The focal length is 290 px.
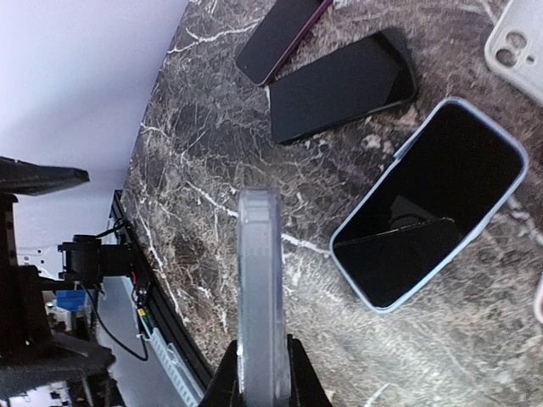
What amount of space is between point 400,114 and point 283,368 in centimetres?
19.7

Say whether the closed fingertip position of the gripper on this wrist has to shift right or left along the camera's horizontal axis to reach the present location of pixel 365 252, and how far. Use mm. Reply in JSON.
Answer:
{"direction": "right", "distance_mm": 74}

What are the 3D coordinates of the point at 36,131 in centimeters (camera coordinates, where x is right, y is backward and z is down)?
(-47.9, -47.2, -15.5)

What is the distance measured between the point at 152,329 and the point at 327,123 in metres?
0.460

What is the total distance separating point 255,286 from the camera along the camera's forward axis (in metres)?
0.072

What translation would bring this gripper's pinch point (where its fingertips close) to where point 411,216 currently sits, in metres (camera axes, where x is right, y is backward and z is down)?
(0.099, -0.084, -0.044)

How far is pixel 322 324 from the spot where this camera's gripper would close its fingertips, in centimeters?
15.7

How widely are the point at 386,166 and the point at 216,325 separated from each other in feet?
0.877

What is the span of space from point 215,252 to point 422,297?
23.9 cm

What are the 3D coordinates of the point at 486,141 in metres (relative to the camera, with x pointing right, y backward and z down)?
(0.139, -0.142, -0.039)

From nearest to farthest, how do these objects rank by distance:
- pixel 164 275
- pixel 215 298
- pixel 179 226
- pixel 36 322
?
pixel 36 322 < pixel 215 298 < pixel 179 226 < pixel 164 275

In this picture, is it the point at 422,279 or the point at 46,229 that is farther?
the point at 46,229

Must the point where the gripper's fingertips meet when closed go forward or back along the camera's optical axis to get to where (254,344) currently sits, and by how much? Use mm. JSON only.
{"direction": "back", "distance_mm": 26}

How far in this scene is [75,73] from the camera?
468mm

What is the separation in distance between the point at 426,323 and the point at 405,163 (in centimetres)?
11.4

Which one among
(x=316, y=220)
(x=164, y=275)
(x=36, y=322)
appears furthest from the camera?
(x=164, y=275)

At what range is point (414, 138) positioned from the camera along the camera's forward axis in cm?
17.8

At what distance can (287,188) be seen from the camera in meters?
0.271

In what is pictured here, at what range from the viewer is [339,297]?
8.81 inches

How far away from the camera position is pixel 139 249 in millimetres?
513

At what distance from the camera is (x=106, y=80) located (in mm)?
515

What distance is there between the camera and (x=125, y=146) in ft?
2.008

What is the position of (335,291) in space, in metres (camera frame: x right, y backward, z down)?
(0.059, -0.227, 0.071)

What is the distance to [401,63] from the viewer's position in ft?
0.606

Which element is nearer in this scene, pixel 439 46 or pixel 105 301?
pixel 439 46

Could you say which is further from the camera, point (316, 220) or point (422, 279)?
point (316, 220)

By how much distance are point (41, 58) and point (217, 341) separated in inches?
23.74
